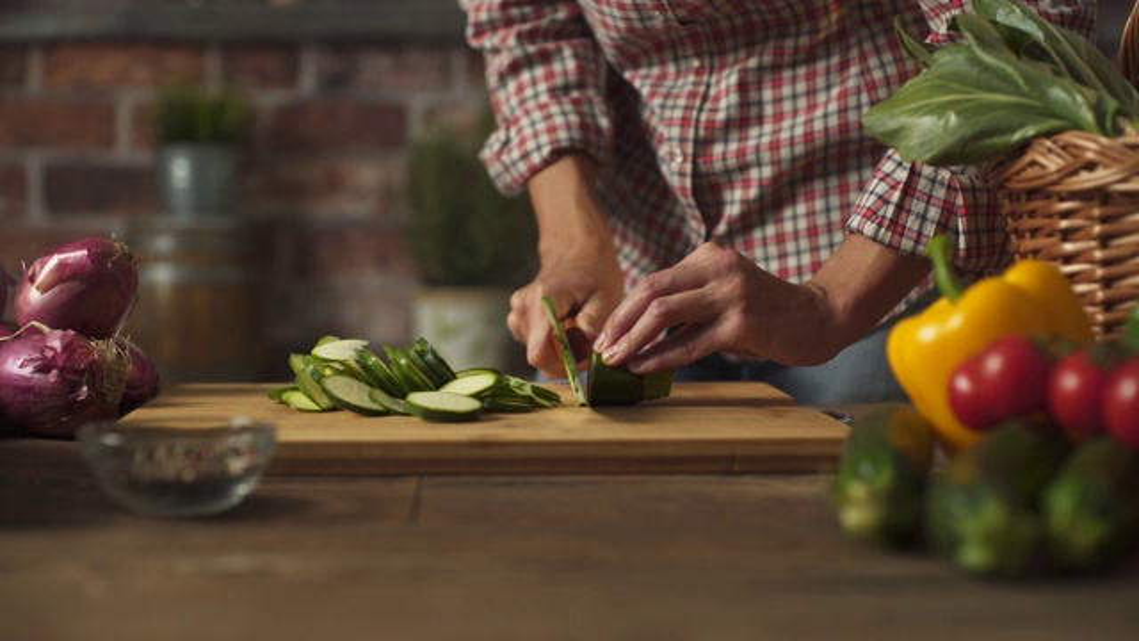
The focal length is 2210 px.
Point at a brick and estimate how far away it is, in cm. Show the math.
Position in the image: (121, 64)
Endpoints: (43, 66), (205, 63)
Apparent size = √((205 - 43)² + (66 - 63)²) = 162 px
Actual size ≈ 21.0 cm
Depth = focal length · actual size / apparent size = 2210 · 21.0 / 162 = 286.5 cm
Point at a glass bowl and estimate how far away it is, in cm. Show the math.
Position in the image: (177, 465)
Endpoints: (88, 463), (267, 465)
Apparent size = √((267 - 88)² + (465 - 463)²) = 179 px
Actual size ≈ 8.6 cm
Depth = focal length · actual size / apparent size = 2210 · 8.6 / 179 = 106.2 cm
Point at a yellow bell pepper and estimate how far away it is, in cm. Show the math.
Position in the image: (976, 330)
Endpoints: (903, 385), (1059, 271)
Apparent size = √((1059 - 903)² + (385 - 271)²) = 193 px
Actual size ≈ 9.8 cm
Depth = focal length · actual size / apparent size = 2210 · 9.8 / 193 = 112.2 cm
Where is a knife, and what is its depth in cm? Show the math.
Position in the image: (565, 353)
Endpoints: (545, 296), (584, 405)
Apparent size = √((584 - 545)² + (405 - 296)²) = 116 px
Actual size ≈ 7.4 cm
Depth = focal length · actual size / apparent size = 2210 · 7.4 / 116 = 141.0 cm
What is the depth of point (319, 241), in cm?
289.3
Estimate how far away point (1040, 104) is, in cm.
119.9
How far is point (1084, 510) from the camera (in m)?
0.95
